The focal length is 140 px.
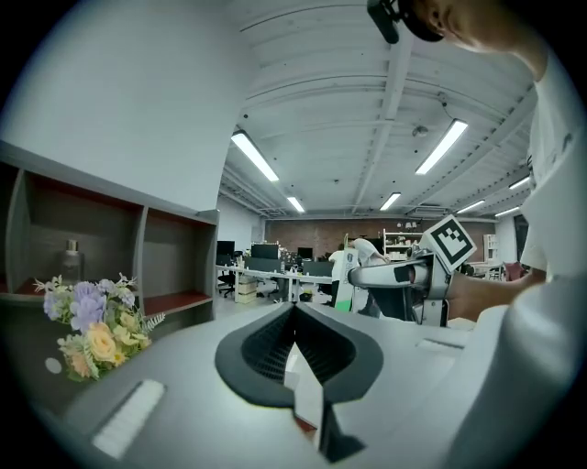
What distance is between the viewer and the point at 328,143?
1.926 metres

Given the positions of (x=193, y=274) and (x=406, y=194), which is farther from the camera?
(x=406, y=194)

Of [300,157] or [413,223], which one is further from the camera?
[413,223]

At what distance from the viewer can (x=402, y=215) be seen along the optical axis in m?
4.307

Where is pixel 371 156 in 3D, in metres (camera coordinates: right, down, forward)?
(1.336, -1.333, 1.970)

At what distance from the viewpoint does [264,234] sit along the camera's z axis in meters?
5.152

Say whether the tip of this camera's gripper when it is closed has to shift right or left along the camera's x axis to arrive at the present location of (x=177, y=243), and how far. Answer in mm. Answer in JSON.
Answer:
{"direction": "left", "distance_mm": 427}

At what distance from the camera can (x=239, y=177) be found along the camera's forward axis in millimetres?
2748

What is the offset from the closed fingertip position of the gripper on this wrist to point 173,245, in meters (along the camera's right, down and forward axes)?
(-0.432, -0.013, 0.298)

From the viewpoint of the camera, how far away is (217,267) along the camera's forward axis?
9.462ft

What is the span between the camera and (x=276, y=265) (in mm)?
2496

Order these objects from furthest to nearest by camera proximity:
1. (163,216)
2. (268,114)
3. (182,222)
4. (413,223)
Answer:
(413,223)
(268,114)
(182,222)
(163,216)

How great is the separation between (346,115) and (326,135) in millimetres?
423

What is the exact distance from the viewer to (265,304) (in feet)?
8.958

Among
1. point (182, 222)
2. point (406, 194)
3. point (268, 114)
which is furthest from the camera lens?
point (406, 194)

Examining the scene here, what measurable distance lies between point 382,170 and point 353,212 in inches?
92.12

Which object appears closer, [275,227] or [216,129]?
[216,129]

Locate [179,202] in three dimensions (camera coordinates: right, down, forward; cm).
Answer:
(-42.1, -11.9, 42.7)

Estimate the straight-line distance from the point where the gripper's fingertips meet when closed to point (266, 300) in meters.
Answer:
3.259

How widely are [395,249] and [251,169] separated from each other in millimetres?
4929

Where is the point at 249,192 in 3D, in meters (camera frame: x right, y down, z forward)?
(-1.124, -1.124, 3.530)

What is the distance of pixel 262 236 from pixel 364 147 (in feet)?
13.304

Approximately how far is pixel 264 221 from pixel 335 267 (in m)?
3.678

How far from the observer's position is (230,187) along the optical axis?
355.9 cm

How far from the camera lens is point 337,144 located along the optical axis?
1920 millimetres

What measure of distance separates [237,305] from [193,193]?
8.870ft

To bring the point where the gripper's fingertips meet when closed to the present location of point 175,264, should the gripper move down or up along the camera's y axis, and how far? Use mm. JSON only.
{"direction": "down", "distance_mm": 55}
